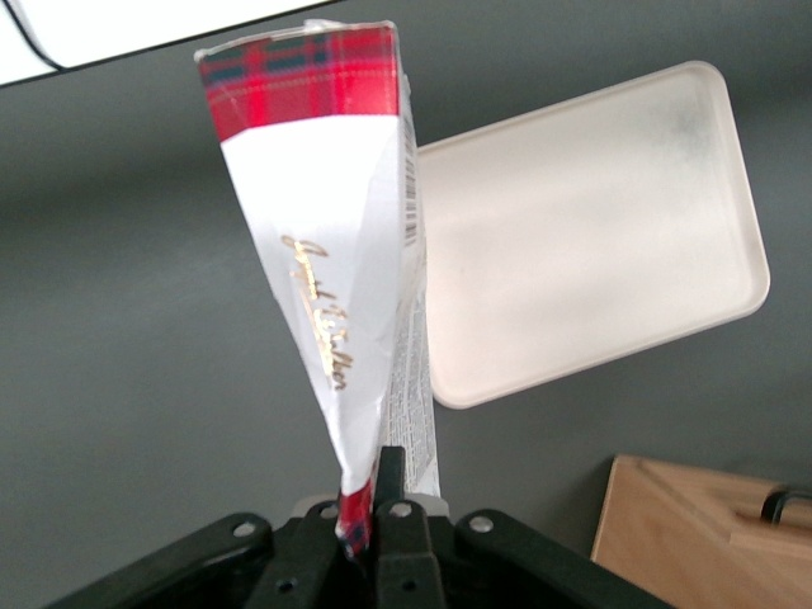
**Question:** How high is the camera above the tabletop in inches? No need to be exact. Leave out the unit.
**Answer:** 20

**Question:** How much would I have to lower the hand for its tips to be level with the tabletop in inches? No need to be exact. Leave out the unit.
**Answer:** 14

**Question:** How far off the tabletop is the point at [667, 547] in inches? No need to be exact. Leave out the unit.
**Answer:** 5

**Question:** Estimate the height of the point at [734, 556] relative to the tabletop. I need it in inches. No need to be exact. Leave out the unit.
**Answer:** 7

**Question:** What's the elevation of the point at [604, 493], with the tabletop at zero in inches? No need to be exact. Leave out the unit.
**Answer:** 0

